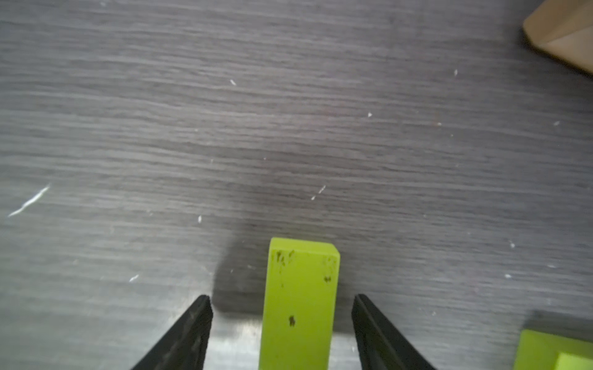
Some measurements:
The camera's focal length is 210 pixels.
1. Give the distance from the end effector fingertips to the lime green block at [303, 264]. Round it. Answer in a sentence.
The lime green block at [303, 264] lies roughly 3 cm from the fingertips.
